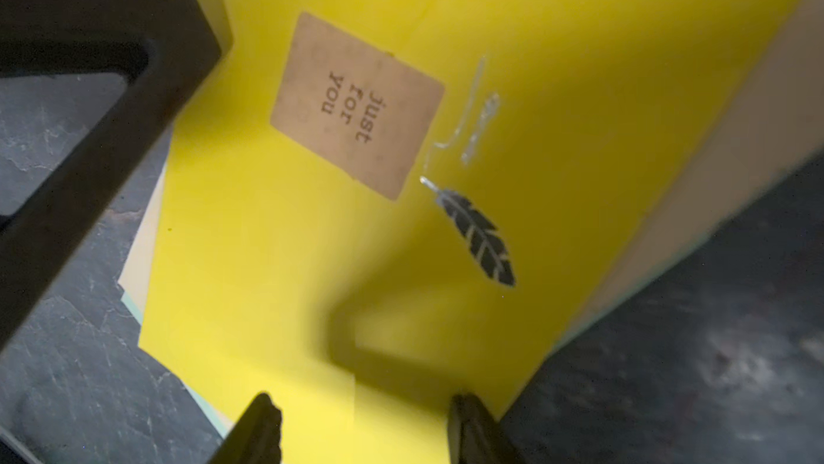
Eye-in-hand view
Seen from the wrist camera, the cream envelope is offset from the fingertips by 2.5 in to the right.
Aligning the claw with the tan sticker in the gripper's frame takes 0.2 in to the left and 2.5 in up.
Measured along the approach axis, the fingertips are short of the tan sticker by 0.9 in.
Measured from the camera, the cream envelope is 2.2 in away.
